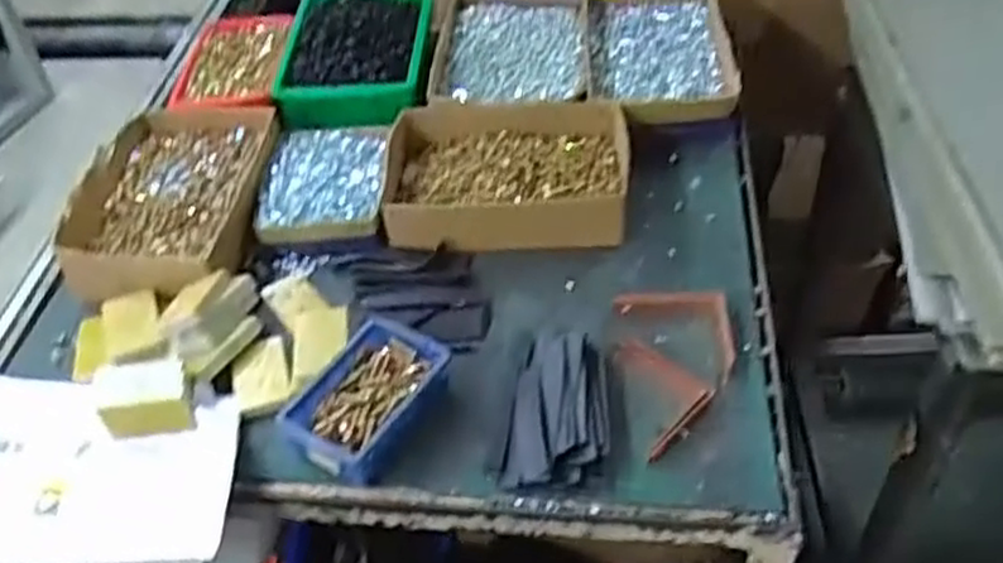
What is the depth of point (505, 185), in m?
1.001
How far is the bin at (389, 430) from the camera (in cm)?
81.9
